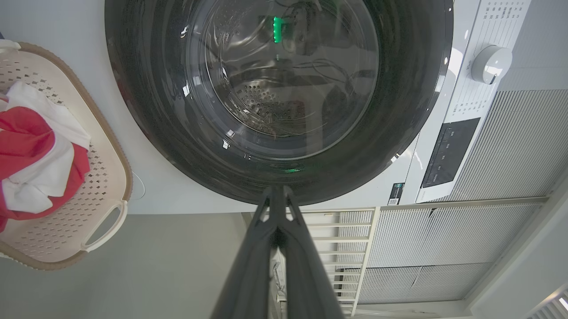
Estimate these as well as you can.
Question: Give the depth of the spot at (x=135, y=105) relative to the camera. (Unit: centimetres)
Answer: 34.1 cm

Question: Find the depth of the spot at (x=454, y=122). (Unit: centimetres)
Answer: 39.0 cm

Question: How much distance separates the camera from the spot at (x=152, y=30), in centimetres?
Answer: 28.8 cm

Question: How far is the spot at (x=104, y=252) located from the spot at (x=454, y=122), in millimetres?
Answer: 832 mm

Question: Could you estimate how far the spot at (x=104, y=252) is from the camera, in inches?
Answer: 20.7 in

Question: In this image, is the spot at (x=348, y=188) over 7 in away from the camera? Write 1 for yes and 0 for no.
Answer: 1

